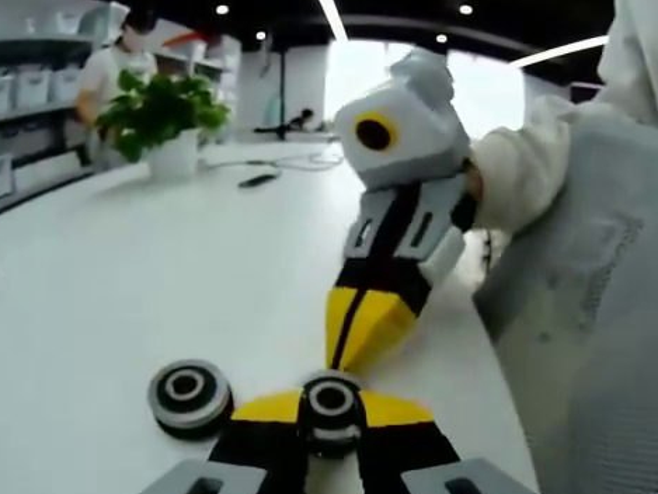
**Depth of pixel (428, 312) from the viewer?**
21.6 cm

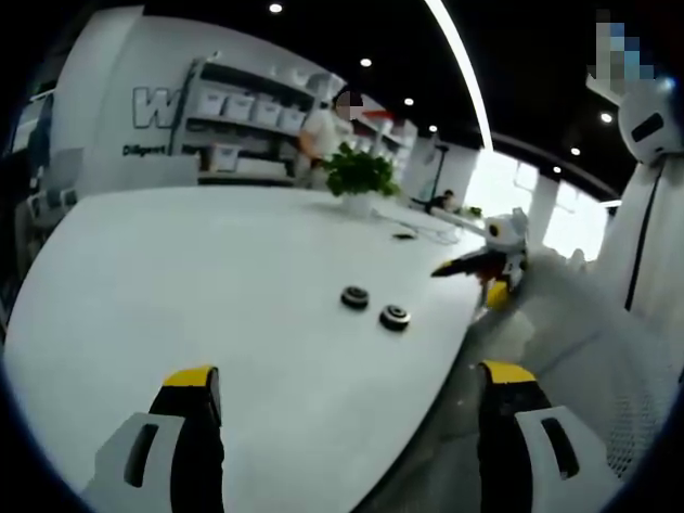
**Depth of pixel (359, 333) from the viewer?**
28.2 cm

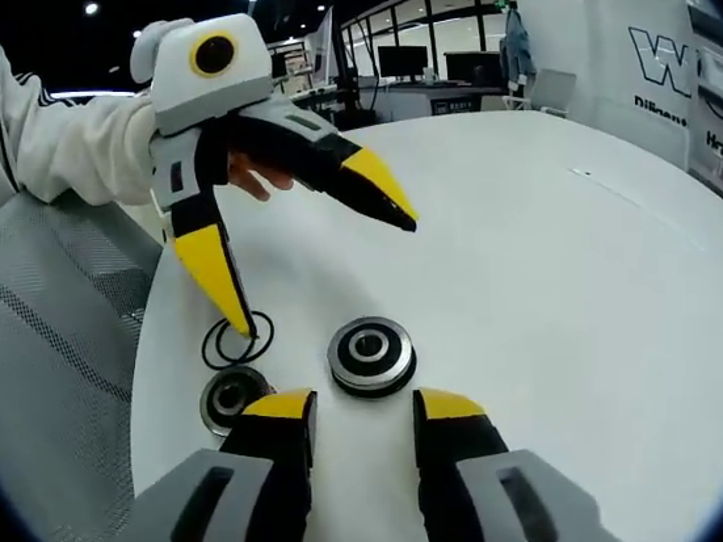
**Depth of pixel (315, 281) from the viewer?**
20.1 cm

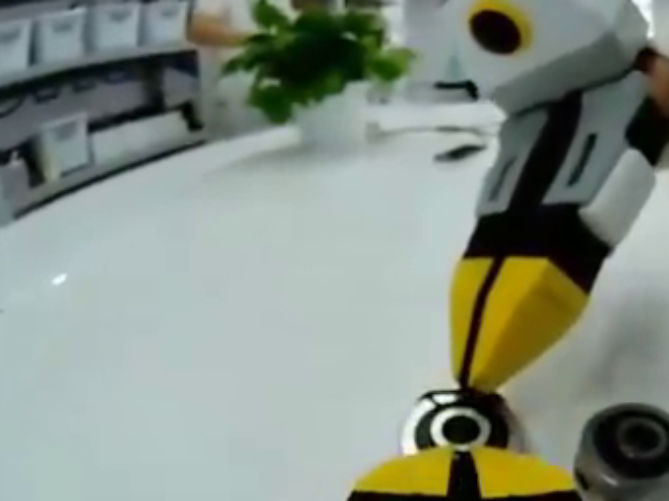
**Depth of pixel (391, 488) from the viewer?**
8.5 cm

